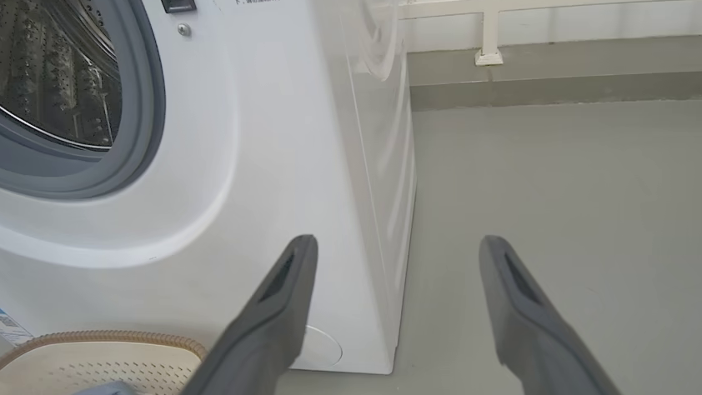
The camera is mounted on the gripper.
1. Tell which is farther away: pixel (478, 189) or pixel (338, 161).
pixel (478, 189)
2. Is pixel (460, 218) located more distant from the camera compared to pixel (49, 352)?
Yes
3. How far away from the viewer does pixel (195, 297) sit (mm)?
444
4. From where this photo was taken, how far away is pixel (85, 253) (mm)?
446
